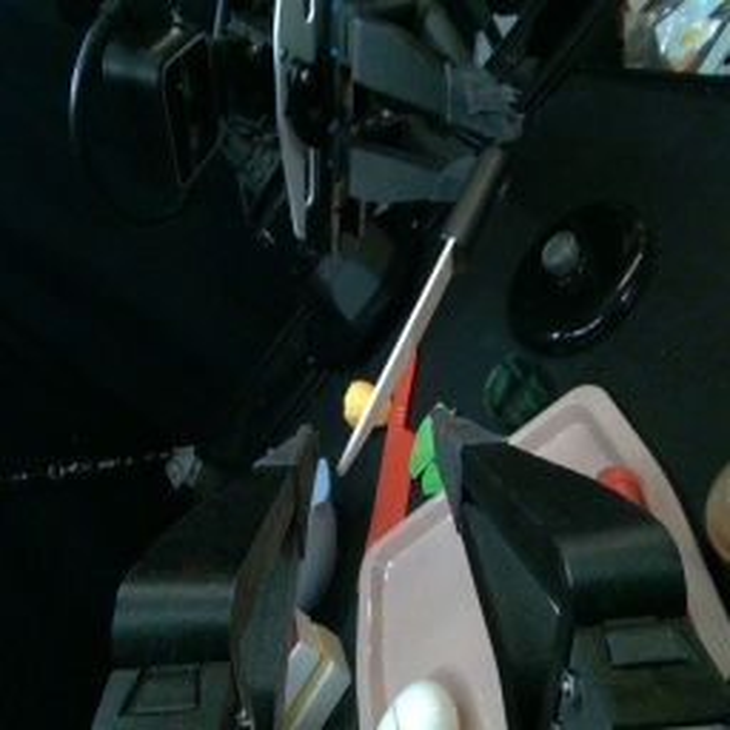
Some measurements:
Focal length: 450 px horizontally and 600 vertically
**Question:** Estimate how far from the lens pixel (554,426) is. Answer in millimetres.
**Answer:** 328 millimetres

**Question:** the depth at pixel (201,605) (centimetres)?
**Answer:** 7.0 centimetres

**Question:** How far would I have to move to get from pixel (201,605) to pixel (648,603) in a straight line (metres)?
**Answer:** 0.072 metres

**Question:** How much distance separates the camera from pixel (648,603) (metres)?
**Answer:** 0.072 metres

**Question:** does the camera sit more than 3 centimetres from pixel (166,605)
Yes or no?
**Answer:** yes

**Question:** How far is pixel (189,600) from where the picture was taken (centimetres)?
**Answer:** 7.0 centimetres

